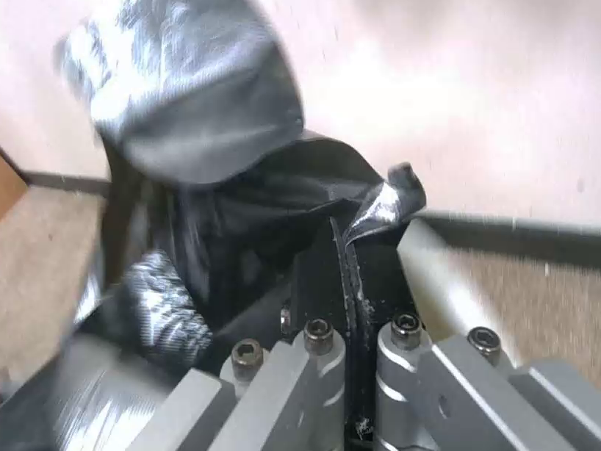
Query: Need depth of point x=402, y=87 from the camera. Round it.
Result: 46 centimeters.
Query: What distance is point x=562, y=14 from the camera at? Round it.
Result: 34 centimeters.
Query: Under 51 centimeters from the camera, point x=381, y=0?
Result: Yes.
